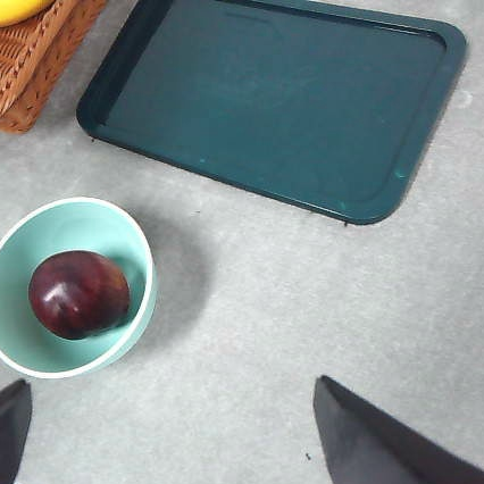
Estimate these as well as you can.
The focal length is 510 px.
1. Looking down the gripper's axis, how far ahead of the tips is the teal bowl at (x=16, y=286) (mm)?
232 millimetres
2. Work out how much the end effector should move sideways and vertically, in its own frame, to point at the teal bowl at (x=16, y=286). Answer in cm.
11.2 centimetres left / 7.0 centimetres down
